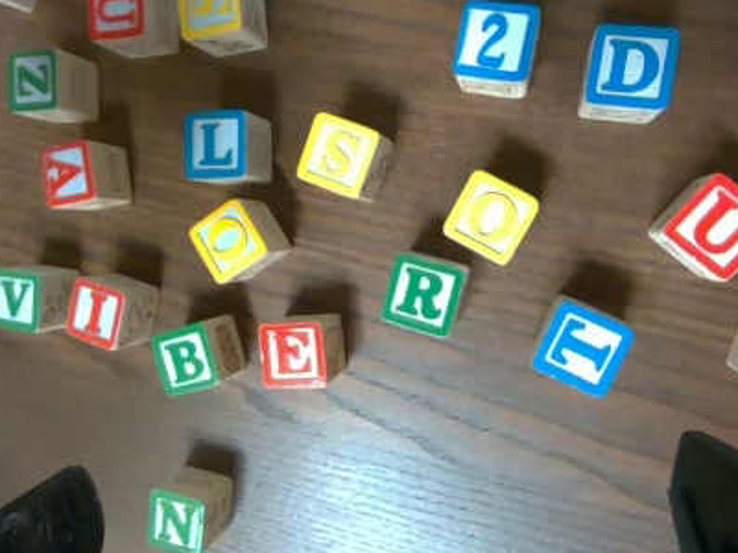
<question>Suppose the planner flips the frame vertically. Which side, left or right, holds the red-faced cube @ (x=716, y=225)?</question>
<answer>Right.</answer>
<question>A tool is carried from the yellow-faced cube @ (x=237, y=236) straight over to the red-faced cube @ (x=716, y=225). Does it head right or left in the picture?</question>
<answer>Right.</answer>
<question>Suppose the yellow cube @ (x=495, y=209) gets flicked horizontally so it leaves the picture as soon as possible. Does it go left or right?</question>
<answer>Right.</answer>
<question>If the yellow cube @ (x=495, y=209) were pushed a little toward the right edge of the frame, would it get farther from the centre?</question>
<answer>Yes.</answer>
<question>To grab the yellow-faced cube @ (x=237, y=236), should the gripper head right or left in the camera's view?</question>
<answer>Left.</answer>
